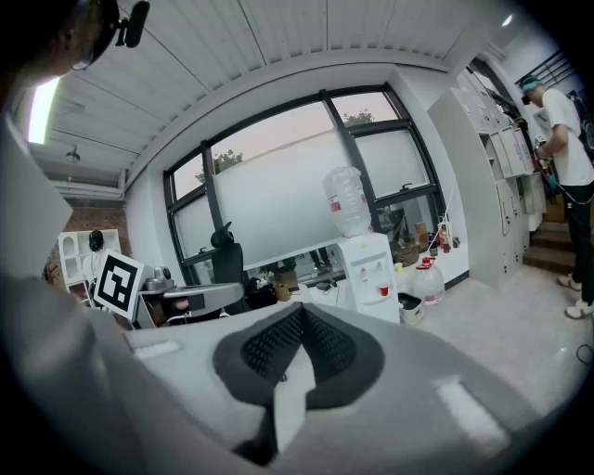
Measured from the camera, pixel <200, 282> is 1.9 m away.
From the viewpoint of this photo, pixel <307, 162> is 1.4 m away.
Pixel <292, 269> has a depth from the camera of 1.6 m.
